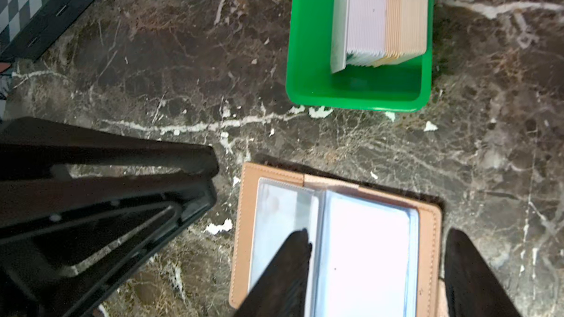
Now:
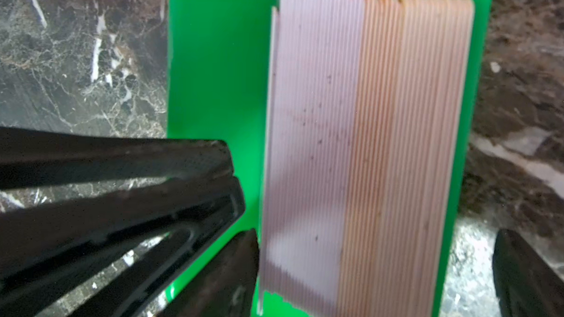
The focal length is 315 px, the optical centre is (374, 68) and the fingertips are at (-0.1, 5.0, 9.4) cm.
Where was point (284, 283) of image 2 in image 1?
[356, 38]
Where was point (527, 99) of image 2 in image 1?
out of view
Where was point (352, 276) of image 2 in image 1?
[391, 23]
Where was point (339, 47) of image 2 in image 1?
out of view
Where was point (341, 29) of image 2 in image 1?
out of view
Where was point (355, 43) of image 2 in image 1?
out of view
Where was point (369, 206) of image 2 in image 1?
out of view
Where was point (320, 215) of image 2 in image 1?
out of view
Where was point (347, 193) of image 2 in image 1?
out of view
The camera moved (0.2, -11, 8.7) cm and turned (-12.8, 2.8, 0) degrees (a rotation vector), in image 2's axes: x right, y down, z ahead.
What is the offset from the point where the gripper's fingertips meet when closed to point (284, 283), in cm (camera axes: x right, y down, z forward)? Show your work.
In image 1: (356, 38)
Lens distortion: small
Corrected for the turn = (356, 38) rotated by (12.8, -2.8, 0) degrees = (339, -36)
Shift in y = -36 - 283 = -319 px
Pixels from centre = -36 - 68 = -104 px
Depth = (focal length * move down - pixels from centre * move ahead) / shift = (315 * (-11) - (-104) * 8.7) / (-319) = (-3465 - (-904.8)) / (-319) = -2560.2 / (-319) = 8.0 cm
Right of the camera: about -2.3 cm
Down from the camera: about 5.1 cm
Offset = (right, down, depth) - fingertips = (-2.3, 5.1, 8.0) - (-0.1, 5.0, 9.4) = (-2.2, 0.1, -1.4) cm
If I closed now, would that point be between the fingertips? maybe
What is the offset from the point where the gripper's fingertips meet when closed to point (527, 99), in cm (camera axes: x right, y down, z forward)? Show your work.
In image 1: out of view, so can't triangulate
Estimated depth: about 10.1 cm
Right of the camera = (x - centre x) * depth / focal length = (527 - 374) * 10.1 / 315 = 4.9 cm
Down from the camera = (y - centre y) * depth / focal length = (99 - 68) * 10.1 / 315 = 1.0 cm
Offset = (right, down, depth) - fingertips = (4.9, 1.0, 10.1) - (-0.1, 5.0, 9.4) = (5.0, -4.0, 0.7) cm
If I closed now, would that point be between the fingertips? no
